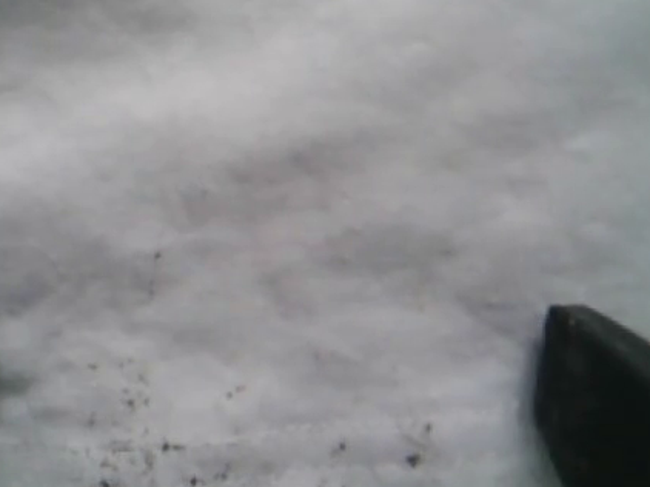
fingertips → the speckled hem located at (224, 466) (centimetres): 1.9
